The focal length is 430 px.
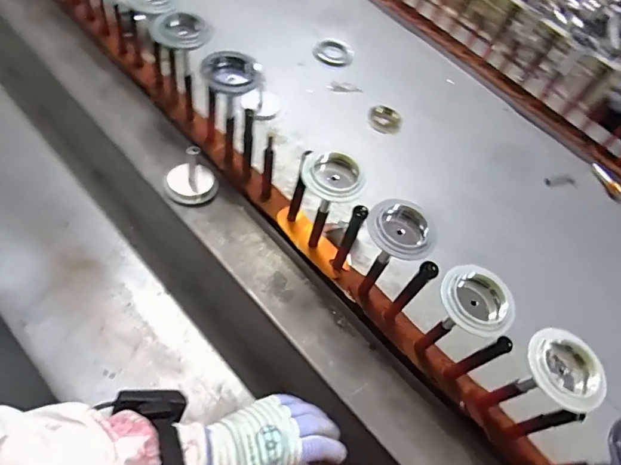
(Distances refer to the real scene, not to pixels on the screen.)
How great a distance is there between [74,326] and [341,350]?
45.6 cm

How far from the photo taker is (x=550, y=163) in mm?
851

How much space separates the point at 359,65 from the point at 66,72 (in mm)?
567

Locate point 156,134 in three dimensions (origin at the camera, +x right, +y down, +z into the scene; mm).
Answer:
(-264, -168, 733)

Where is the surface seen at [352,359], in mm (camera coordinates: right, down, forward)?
(59, 178, 600)

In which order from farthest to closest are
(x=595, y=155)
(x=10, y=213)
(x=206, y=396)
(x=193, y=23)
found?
(x=595, y=155) > (x=10, y=213) > (x=206, y=396) > (x=193, y=23)

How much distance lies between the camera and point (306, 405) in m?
0.490

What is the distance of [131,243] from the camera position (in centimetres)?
81.2

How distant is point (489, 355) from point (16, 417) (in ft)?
1.512

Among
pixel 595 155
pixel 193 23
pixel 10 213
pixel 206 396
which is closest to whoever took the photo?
pixel 193 23

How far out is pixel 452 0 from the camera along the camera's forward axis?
0.958 metres

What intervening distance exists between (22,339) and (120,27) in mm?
553

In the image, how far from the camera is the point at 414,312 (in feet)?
2.145

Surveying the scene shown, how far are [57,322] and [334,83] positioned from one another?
2.246 feet

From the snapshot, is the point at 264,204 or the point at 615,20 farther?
the point at 615,20

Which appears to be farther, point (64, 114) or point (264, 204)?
point (64, 114)

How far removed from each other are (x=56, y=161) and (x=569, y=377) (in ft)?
3.047

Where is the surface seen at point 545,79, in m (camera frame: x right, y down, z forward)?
(0.487, -0.317, 0.890)

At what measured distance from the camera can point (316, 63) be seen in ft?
2.958

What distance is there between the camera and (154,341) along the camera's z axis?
2.381 feet

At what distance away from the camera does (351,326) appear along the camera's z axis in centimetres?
62.4

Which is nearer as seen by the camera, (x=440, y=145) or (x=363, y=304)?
(x=363, y=304)

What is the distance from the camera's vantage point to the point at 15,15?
31.77 inches
